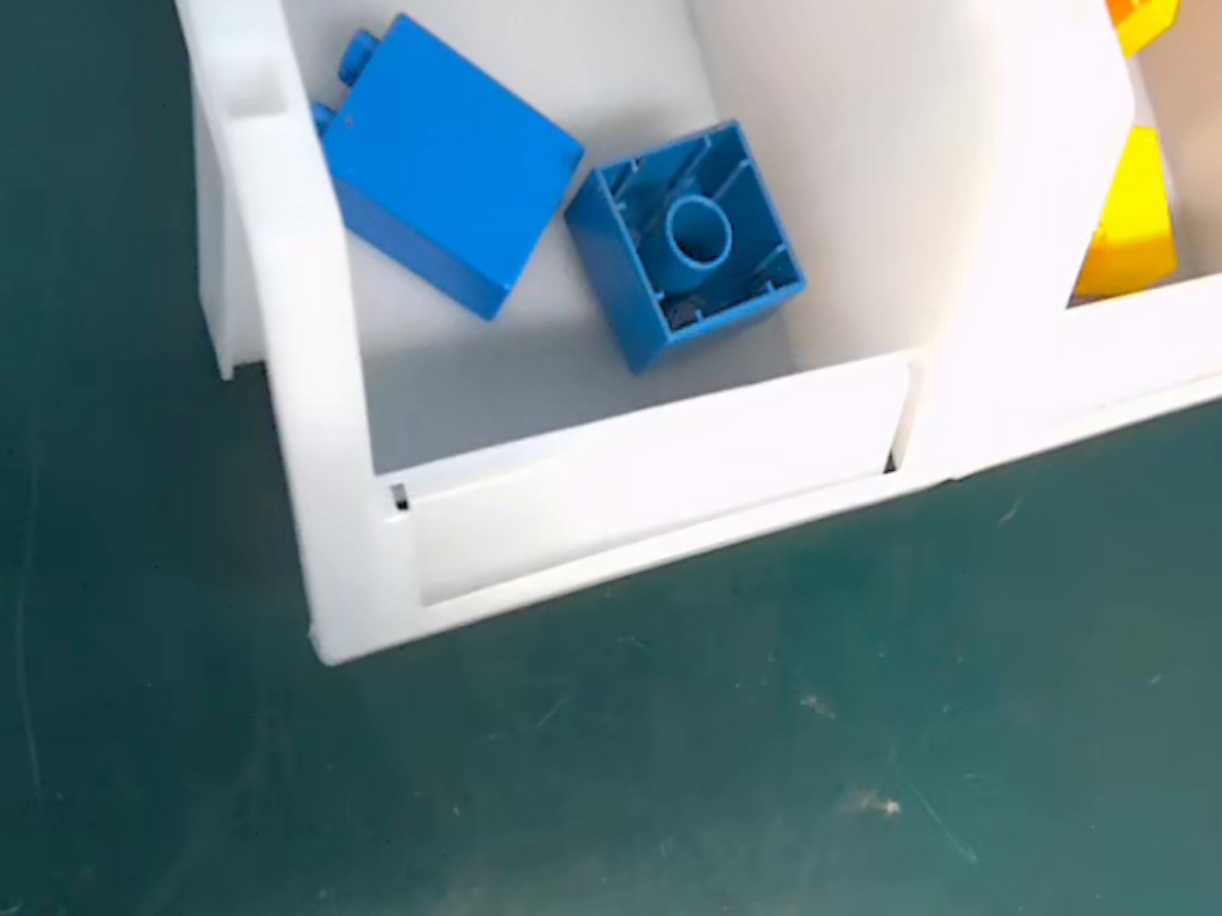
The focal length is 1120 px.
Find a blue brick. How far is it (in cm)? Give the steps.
Pixel: (457, 162)
Edge pixels: (377, 248), (489, 77)
Apparent size = √((489 − 377)² + (248 − 77)²) = 204 px
True size ≈ 3.4 cm
Depth = focal length × true size / apparent size = 1120 × 3.4 / 204 = 18.7 cm
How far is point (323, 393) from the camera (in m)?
0.137
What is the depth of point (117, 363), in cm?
18.6
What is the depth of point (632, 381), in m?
0.216
